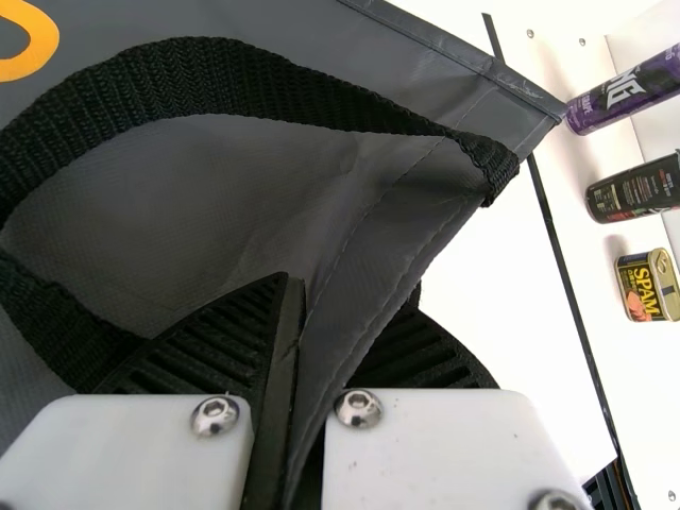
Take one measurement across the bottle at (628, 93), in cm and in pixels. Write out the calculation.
Actual size ≈ 5.2 cm
Edges: (619, 75), (637, 110)
Size in pixels = √((637 − 619)² + (110 − 75)²) = 39 px
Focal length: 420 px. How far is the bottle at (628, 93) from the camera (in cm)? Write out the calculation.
Depth = focal length × actual size / size in pixels = 420 × 5.2 / 39 = 56.0 cm
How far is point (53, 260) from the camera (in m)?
0.193
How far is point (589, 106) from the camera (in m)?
0.577
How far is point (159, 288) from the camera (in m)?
0.208
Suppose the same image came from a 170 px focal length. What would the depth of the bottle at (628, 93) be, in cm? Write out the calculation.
Depth = focal length × actual size / size in pixels = 170 × 5.2 / 39 = 22.7 cm
